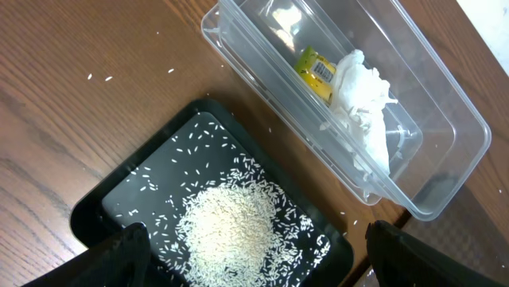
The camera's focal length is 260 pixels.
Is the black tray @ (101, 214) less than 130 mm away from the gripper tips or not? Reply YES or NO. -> NO
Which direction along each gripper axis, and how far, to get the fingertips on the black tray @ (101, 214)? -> left: 167 mm; down: 118 mm; forward: 144 mm
